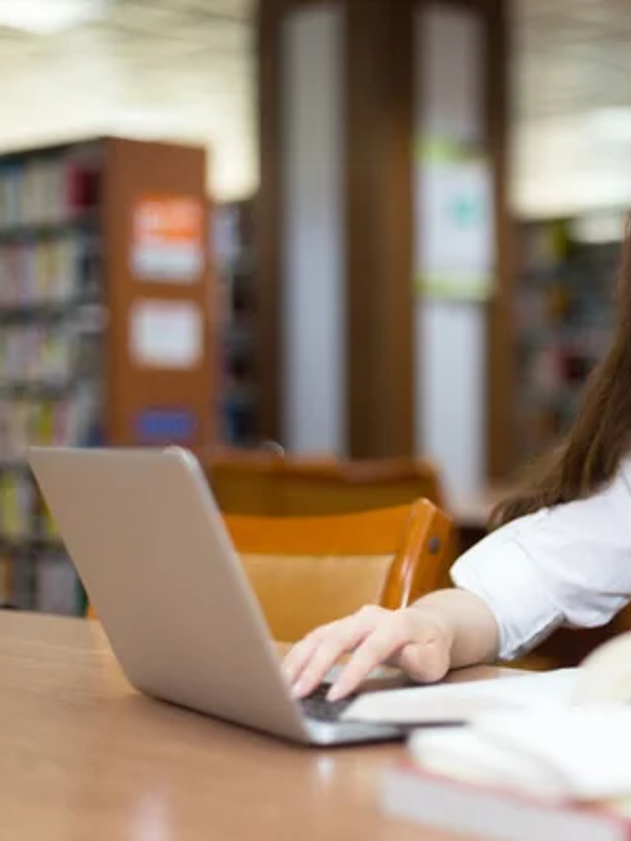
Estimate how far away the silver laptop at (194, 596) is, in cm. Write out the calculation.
Endpoints: (32, 448), (404, 730)
True span ≈ 34.5 cm
Span in pixels = sqrt((404 - 32)^2 + (730 - 448)^2) = 467 px
Focal length ≈ 1560 px
Depth = focal length * true span / span in pixels = 1560 * 34.5 / 467 = 115.2 cm
